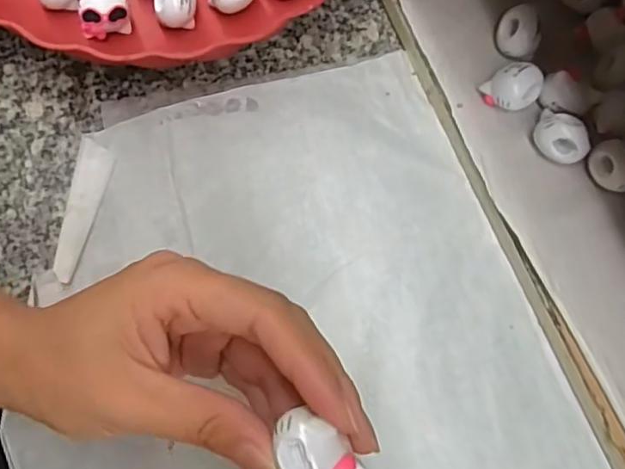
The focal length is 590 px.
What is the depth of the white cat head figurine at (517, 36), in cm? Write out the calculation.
Endpoints: (521, 4), (521, 61)
Real span ≈ 2.8 cm
Span in pixels = 61 − 4 = 57 px
Distance = focal length × real span / span in pixels = 590 × 2.8 / 57 = 29.0 cm
